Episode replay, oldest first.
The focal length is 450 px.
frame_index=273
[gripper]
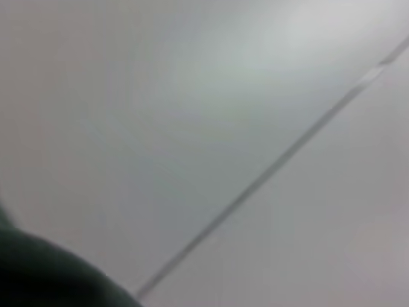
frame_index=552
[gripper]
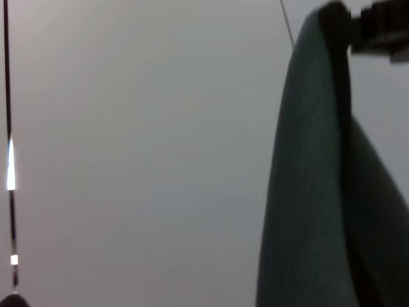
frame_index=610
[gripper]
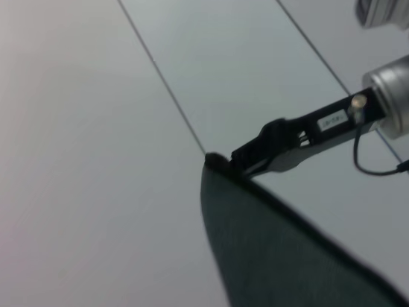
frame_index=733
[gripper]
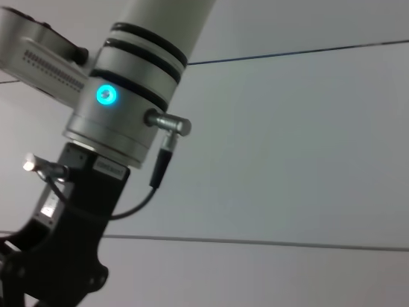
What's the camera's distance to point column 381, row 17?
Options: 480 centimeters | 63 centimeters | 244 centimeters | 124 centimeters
63 centimeters

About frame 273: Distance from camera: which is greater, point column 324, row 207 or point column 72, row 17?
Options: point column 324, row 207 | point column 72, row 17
point column 324, row 207

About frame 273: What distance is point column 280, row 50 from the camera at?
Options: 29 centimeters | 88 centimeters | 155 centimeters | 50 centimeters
50 centimeters

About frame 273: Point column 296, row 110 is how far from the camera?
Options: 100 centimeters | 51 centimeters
51 centimeters

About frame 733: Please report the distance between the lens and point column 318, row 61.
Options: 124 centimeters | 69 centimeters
69 centimeters

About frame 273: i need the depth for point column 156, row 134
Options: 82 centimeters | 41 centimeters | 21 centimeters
41 centimeters

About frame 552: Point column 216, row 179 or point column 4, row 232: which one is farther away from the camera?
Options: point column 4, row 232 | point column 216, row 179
point column 216, row 179

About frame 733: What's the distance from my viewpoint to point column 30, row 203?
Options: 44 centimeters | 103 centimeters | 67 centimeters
67 centimeters

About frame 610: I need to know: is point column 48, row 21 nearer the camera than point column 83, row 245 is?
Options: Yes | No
No

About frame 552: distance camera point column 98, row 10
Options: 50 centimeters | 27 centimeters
50 centimeters

